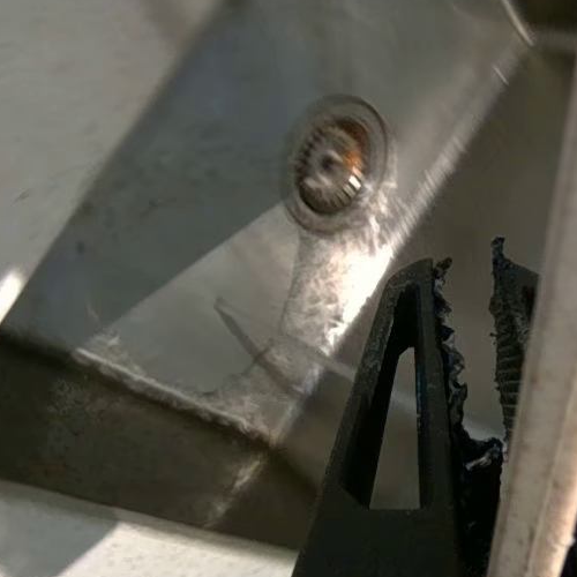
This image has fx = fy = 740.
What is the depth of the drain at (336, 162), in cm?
63.1
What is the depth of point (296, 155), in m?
0.608
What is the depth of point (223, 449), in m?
0.622
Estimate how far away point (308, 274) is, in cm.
66.1
